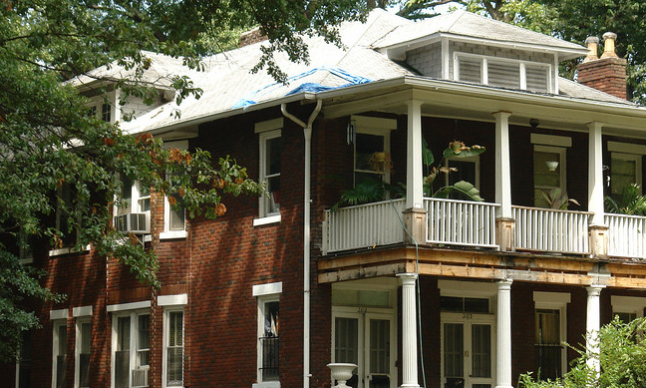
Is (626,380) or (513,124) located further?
(513,124)

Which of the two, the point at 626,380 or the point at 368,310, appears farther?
the point at 368,310

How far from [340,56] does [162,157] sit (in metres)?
12.5

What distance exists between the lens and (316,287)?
24845 mm

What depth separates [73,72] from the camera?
16.1m

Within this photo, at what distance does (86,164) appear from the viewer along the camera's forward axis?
50.6ft

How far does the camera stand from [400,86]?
2323cm

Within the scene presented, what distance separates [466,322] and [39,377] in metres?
10.1

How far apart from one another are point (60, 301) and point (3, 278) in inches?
91.1

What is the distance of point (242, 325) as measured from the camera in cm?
2607

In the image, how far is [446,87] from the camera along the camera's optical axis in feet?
76.7

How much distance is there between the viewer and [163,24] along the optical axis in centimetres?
1731

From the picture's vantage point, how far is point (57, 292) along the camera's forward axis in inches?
1182

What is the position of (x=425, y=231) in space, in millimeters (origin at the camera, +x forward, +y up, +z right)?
(23452, -669, 1806)

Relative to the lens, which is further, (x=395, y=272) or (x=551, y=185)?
(x=551, y=185)

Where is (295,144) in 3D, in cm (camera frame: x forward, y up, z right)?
(2561, 95, -52)

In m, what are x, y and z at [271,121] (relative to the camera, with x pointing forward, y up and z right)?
(26.10, 1.42, -1.00)

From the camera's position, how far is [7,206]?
54.4 feet

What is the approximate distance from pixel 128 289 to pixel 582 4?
1637 cm

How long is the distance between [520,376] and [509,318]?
1.34m

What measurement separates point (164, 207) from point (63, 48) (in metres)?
12.4
